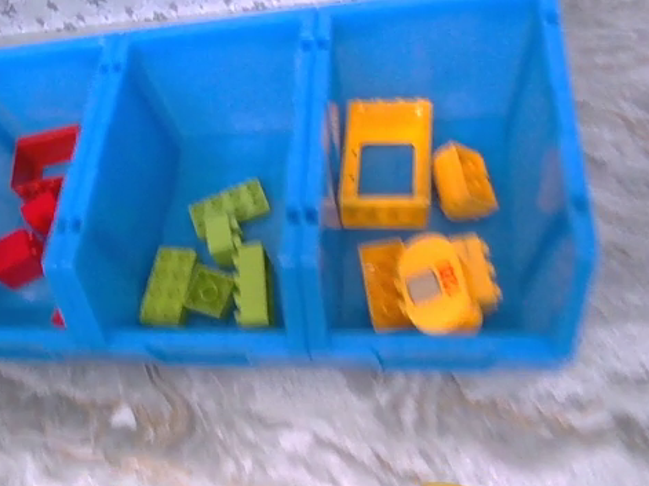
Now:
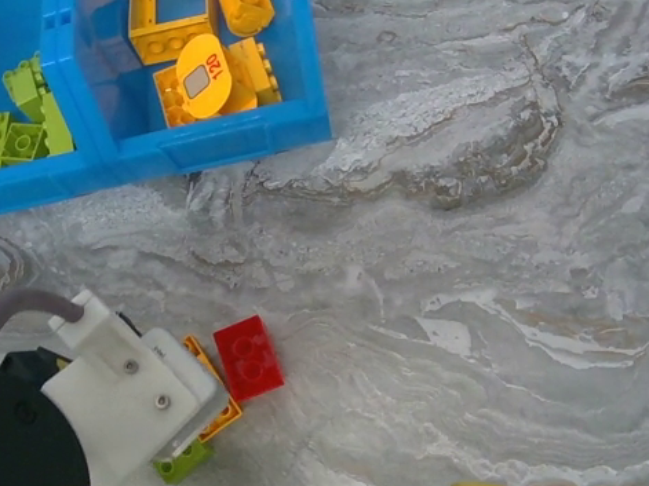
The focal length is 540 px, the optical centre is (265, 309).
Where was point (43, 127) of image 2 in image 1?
[234, 280]
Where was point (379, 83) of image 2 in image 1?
[605, 305]
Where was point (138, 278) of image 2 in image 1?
[312, 469]
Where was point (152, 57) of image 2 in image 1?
[353, 221]
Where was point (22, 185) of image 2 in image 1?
[214, 353]
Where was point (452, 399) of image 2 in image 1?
out of view
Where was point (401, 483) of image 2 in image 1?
out of view
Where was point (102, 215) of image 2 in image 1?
[279, 384]
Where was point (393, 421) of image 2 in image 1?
out of view
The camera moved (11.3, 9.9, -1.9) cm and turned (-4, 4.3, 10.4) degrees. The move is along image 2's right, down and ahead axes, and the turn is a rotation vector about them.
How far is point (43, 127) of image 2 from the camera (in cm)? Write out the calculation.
In image 1: (234, 280)
Lens distortion: small
With the camera's turn undone = (234, 280) rotated by (4, -4.3, -10.4) degrees = (185, 252)
Disparity in x = 185 - 43 = 142 px
Pixels from centre = 185 - 265 = -80 px
Depth = (focal length · move right - pixels from centre · move ahead) / disparity = (540 · 11.3 - (-80) · (-1.9)) / 142 = (6102 - 152) / 142 = 5950 / 142 = 41.9 cm
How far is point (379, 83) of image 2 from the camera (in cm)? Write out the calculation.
In image 1: (605, 305)
Lens distortion: small
With the camera's turn undone = (605, 305) rotated by (4, -4.3, -10.4) degrees = (544, 213)
Disparity in x = 544 - 379 = 165 px
Pixels from centre = 544 - 265 = 279 px
Depth = (focal length · move right - pixels from centre · move ahead) / disparity = (540 · 11.3 - 279 · (-1.9)) / 165 = (6102 - (-530.1)) / 165 = 6632.1 / 165 = 40.2 cm
